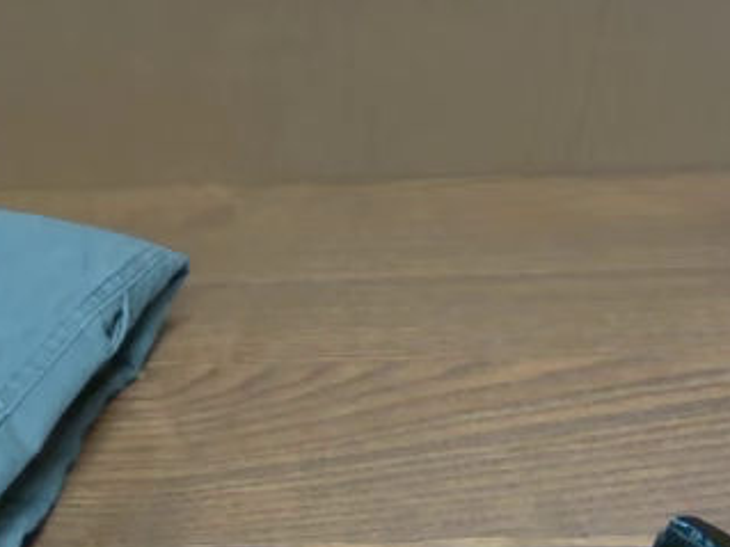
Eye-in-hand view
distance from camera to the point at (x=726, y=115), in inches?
24.2 inches
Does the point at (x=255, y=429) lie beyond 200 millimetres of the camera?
yes
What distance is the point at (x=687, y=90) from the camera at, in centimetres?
60.1 centimetres
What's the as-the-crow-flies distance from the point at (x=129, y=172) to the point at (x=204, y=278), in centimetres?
16.8 centimetres
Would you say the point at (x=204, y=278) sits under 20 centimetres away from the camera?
no
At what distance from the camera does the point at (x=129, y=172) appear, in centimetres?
59.4 centimetres
